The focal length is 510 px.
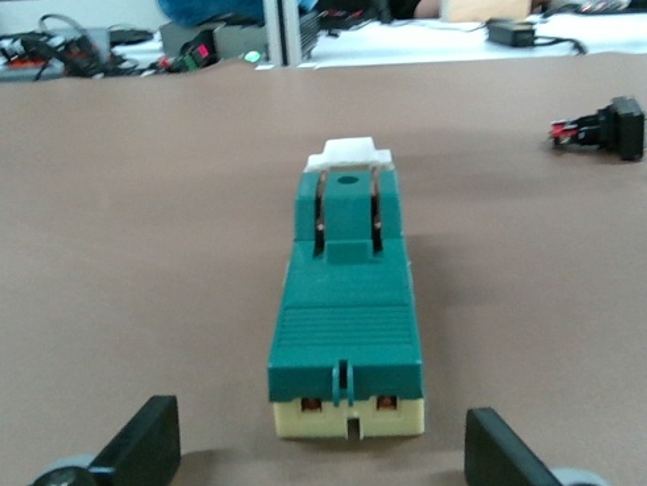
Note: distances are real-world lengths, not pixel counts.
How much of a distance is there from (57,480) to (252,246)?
0.521ft

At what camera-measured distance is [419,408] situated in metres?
0.144

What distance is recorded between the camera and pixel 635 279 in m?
0.212

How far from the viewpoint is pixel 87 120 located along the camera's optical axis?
1.687ft

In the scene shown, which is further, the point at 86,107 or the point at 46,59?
the point at 46,59

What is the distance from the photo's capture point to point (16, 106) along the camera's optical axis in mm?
586

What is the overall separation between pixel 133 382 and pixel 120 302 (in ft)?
0.181

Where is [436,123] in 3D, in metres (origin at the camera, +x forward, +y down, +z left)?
(0.437, -0.104, -0.099)

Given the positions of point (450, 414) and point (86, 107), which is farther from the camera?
point (86, 107)

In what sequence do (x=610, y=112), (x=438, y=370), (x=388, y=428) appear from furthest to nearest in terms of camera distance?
1. (x=610, y=112)
2. (x=438, y=370)
3. (x=388, y=428)

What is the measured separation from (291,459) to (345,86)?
0.499m

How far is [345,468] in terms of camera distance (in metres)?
0.143

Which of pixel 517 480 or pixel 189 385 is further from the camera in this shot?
pixel 189 385

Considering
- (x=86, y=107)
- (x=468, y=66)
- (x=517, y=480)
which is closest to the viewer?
(x=517, y=480)

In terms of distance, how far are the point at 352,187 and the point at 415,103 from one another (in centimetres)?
33.2

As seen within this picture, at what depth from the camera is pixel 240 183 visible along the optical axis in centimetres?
34.1

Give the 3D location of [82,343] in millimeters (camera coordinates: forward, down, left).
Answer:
(202, 38, 92)

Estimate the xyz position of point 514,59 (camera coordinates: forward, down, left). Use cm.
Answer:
(68.1, -25.2, -26.3)

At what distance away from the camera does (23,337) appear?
208 mm

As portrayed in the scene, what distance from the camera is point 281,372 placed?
14.0 cm

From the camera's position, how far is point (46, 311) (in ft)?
0.733

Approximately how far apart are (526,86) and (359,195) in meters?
0.436

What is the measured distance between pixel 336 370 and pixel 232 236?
0.492ft
